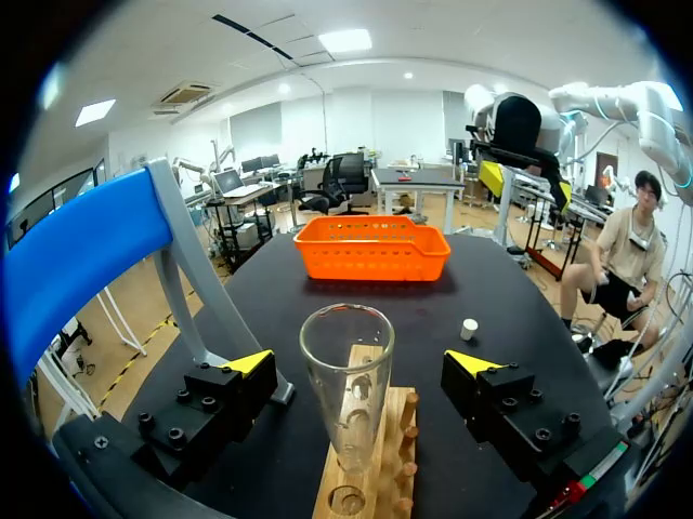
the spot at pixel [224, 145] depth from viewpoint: 471.8 centimeters.
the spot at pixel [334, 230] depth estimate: 53.9 centimeters.
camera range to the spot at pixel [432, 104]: 384.6 centimeters.
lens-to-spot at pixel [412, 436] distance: 13.3 centimeters.
